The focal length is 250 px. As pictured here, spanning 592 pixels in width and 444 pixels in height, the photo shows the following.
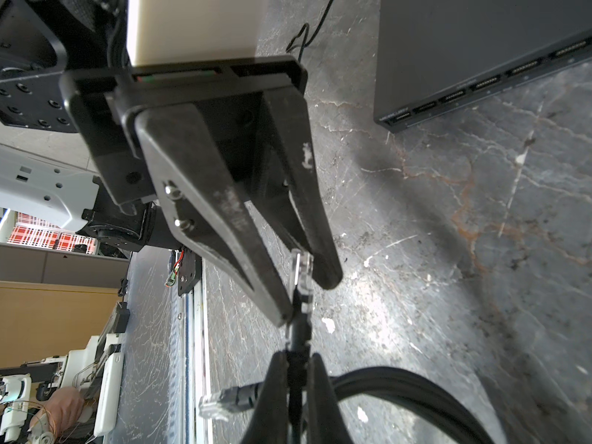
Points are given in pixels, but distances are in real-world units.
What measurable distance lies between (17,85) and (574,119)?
0.914ft

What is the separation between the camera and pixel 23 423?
0.665m

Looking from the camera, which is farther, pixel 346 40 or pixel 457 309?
pixel 346 40

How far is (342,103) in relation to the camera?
0.220 metres

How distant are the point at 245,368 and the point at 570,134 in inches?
10.76

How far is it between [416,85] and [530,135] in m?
0.060

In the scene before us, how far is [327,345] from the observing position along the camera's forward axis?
176 millimetres

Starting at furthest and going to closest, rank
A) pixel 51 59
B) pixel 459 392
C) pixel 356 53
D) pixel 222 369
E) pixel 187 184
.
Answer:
pixel 222 369, pixel 356 53, pixel 51 59, pixel 459 392, pixel 187 184

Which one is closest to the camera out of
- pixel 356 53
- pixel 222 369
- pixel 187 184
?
pixel 187 184

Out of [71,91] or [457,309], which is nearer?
[71,91]

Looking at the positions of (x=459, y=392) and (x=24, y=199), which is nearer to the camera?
(x=459, y=392)

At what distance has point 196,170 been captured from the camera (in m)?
0.089

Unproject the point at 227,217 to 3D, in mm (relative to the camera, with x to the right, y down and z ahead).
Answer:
(-24, -1, 89)

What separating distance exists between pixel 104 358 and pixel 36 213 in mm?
564

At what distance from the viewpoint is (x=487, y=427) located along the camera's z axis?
10.5cm

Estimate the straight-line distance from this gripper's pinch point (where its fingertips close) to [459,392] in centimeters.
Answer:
8.2

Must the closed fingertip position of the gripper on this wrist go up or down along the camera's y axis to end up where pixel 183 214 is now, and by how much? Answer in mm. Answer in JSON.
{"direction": "up", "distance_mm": 54}

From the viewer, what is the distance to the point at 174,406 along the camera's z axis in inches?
13.36

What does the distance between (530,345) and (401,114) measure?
12.6 cm

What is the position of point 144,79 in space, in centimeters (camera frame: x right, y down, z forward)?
(-6.0, -5.3, 9.9)

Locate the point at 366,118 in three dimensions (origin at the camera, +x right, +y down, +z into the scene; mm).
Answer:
(55, -76, 195)

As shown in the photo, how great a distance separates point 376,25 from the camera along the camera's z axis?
21.0 centimetres

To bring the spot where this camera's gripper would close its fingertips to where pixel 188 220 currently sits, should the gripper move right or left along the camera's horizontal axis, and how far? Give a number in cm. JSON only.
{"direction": "left", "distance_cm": 5.1}

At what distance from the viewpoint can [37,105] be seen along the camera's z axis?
0.496 ft

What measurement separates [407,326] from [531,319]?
5.4cm

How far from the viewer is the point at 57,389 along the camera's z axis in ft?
2.469

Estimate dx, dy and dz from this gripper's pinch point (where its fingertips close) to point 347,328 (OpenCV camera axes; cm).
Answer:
(3.5, 1.6, 7.2)
